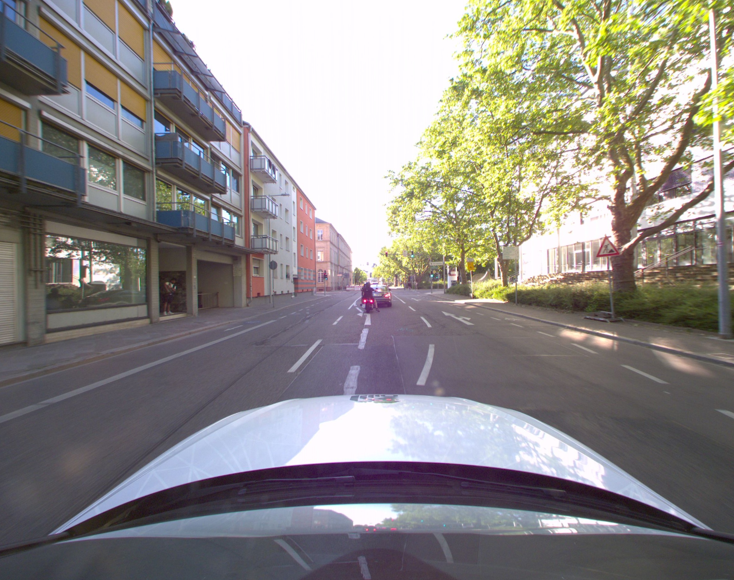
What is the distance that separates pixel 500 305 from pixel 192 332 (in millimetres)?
16022

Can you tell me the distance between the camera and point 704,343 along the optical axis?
6755 millimetres

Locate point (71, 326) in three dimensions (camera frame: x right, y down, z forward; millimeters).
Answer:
(-8599, 1033, 8684)

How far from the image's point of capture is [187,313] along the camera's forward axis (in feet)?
46.6

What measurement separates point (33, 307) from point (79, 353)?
2237 mm

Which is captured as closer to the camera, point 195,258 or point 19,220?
point 19,220

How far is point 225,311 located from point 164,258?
433 centimetres

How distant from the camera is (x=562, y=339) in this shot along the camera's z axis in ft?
25.6

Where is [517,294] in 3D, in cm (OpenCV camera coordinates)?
(944, 27, 1827)

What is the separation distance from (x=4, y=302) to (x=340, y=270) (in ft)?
212

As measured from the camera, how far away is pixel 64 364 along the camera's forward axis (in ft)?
20.3

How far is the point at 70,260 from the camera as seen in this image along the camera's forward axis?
38.4ft

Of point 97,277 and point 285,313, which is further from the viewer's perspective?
point 285,313

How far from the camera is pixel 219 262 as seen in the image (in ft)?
58.2

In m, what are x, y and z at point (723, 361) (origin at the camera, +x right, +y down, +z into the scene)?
(6.76, 1.33, 5.52)

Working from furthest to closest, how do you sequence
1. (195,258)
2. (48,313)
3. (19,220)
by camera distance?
(195,258)
(48,313)
(19,220)

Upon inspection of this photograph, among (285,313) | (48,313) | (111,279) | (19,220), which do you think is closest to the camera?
(19,220)

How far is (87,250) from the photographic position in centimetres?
1143

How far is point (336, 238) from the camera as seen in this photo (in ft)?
231

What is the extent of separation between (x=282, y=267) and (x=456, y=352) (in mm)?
23575

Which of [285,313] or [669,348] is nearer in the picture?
[669,348]

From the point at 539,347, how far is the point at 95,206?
13.5 meters

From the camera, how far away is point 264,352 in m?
6.98
